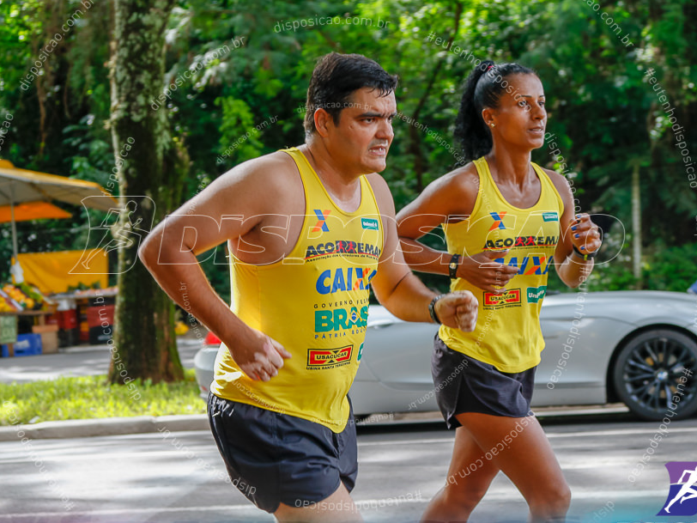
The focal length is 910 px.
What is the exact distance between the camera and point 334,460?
7.84 feet

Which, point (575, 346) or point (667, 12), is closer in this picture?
point (575, 346)

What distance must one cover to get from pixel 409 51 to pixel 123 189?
400 centimetres

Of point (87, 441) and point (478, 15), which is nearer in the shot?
point (87, 441)

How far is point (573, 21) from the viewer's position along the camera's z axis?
11.9 meters

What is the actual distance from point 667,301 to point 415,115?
4.21m

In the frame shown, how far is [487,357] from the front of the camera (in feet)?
10.0

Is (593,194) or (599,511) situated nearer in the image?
(599,511)

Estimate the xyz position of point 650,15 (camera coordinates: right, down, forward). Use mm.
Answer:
(4351, -3540, 13173)

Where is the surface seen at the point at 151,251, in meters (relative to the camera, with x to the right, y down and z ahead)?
(-0.48, -0.03, 2.22)

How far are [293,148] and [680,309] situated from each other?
4925mm

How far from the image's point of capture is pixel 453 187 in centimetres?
316

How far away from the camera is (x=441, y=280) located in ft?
32.4

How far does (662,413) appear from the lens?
6634mm

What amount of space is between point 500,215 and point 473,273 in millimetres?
253

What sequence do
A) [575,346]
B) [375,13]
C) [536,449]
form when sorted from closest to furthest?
1. [536,449]
2. [575,346]
3. [375,13]

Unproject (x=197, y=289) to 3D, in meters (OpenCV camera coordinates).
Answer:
(-0.37, 0.07, 2.22)

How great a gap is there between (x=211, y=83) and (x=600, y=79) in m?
6.15

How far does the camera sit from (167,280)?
2.19m

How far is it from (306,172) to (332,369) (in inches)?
20.9

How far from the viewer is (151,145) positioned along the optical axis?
8558 mm

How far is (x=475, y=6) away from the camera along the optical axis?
12925 millimetres

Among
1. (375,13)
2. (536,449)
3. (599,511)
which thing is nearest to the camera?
(536,449)
